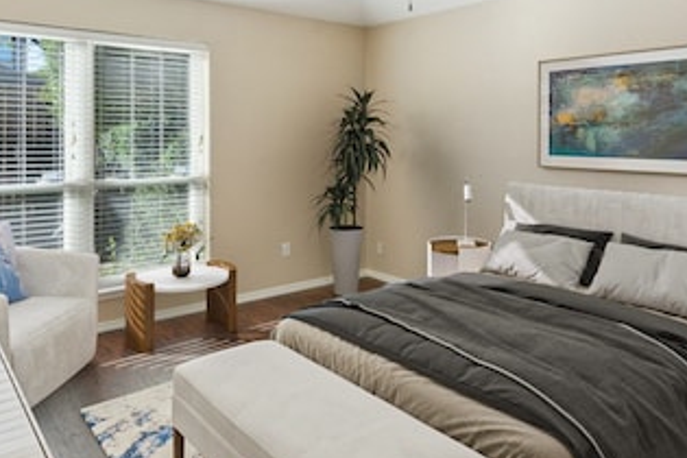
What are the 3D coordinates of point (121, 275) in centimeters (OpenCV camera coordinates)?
(-171, 33, 448)

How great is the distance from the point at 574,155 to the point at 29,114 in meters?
3.89

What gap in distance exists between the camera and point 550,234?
376 cm

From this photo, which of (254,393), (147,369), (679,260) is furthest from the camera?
(147,369)

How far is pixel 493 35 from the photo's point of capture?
14.4 feet

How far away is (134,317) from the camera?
402cm

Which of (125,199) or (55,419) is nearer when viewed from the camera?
(55,419)

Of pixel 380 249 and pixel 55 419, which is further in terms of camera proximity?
pixel 380 249

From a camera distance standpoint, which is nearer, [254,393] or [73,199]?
[254,393]

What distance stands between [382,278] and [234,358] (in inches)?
127

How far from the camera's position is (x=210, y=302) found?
4556 millimetres

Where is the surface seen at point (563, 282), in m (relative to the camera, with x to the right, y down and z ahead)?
(1.35, 0.30, 3.45)

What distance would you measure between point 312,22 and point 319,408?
4.01 m

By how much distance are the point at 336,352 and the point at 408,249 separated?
112 inches

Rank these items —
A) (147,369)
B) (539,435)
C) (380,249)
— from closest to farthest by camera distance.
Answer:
(539,435) → (147,369) → (380,249)

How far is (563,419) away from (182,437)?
1.64 meters

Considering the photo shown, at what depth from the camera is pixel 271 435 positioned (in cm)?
203

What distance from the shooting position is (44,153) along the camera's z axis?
4.03 meters

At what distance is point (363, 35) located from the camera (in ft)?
18.3

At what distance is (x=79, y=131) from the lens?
4.13m

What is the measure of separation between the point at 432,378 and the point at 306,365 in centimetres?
55

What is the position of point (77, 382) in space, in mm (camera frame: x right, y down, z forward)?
(-1580, 882, 3553)

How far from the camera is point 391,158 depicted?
5.45 m
